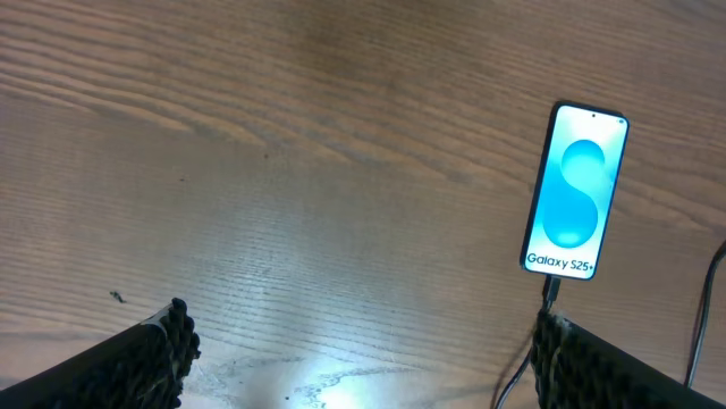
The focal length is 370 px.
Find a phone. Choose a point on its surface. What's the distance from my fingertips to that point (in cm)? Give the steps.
Where the fingertips would meet: pixel (362, 335), depth: about 9.5 cm
Phone: pixel (583, 151), depth: about 33.7 cm
Ahead = object depth - fingertip depth = 33.7 - 9.5 = 24.2 cm
Right of the fingertips: about 20.1 cm
Down from the fingertips: about -8.3 cm
Distance = sqrt(ahead^2 + right^2 + down^2) = sqrt(24.2^2 + 20.1^2 + (-8.3)^2) = 32.5 cm
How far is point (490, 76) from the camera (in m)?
0.328
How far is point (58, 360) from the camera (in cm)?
30.8
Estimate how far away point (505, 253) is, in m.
0.347
